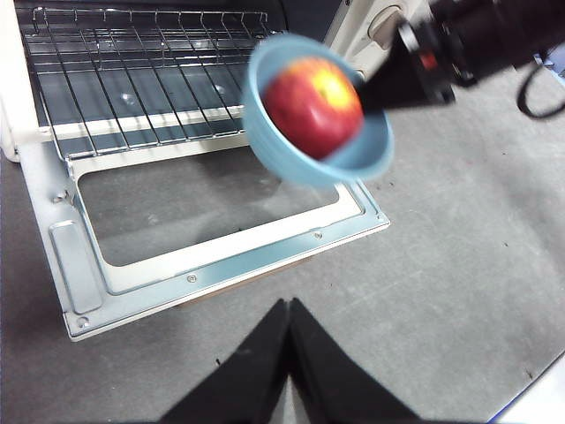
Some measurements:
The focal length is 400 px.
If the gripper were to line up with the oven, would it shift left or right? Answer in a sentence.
To reach the oven, the hand has to go left.

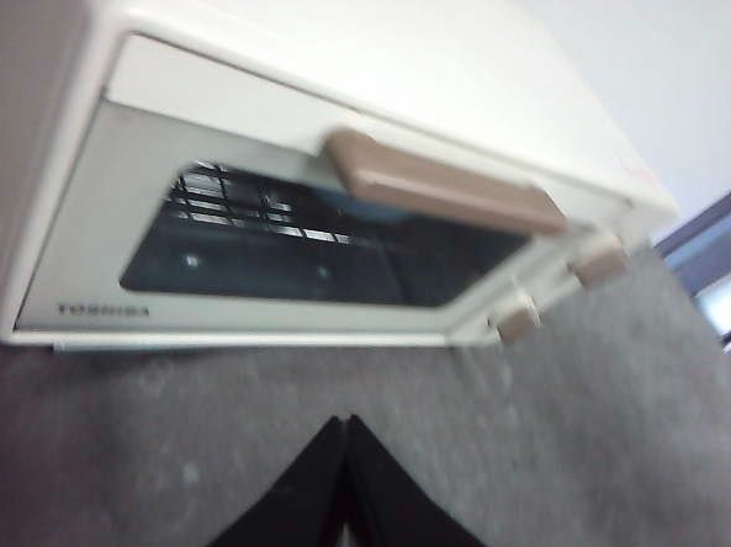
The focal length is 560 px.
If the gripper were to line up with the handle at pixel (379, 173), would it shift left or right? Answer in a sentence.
To reach the handle, the hand has to go right.

